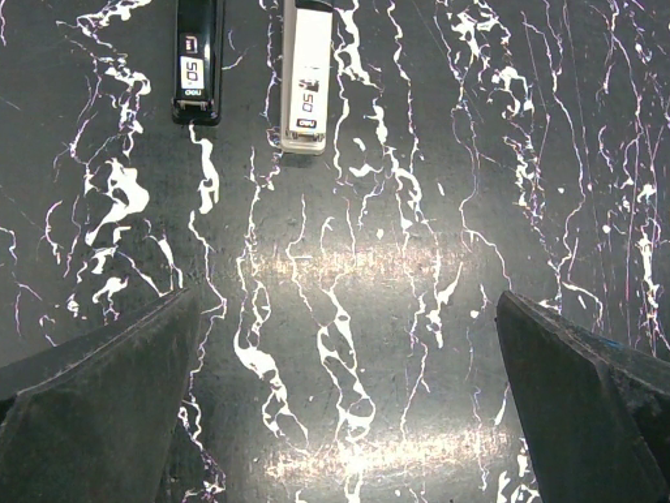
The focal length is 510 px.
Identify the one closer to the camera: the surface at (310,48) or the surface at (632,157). The surface at (310,48).
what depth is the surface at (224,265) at 34.5 cm.
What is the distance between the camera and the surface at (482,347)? 36.8 cm.
